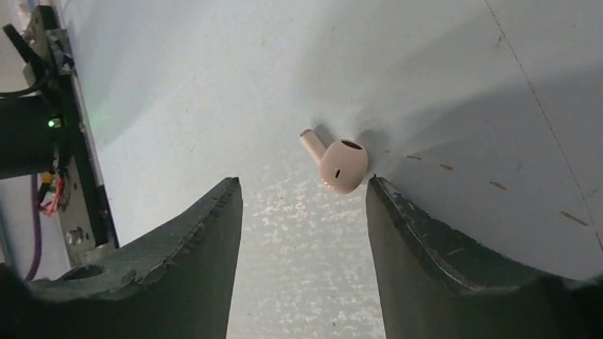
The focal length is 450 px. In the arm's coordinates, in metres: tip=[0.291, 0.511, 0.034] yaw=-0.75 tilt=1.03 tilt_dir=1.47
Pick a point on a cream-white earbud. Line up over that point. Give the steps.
Cream-white earbud: at (341, 158)
Where the gripper would land: (323, 181)
Gap right in the picture ≈ 0.007 m
Gap up in the picture ≈ 0.009 m
Picture right, in the arm's axes = (cos(yaw), sin(yaw)) = (cos(-0.75), sin(-0.75)) = (0.732, -0.682)
Picture up, in the arm's axes = (-sin(yaw), cos(yaw)) = (0.682, 0.732)
Move = gap right · picture right + gap up · picture up = 0.007 · (0.732, -0.682) + 0.009 · (0.682, 0.732) = (0.011, 0.002) m
Target = tip + move = (0.291, 0.511) + (0.011, 0.002) = (0.302, 0.513) m
Length of the move = √(0.011² + 0.002²) = 0.011 m
Lined up already (within 0.02 m)? 0.011 < 0.02, so yes
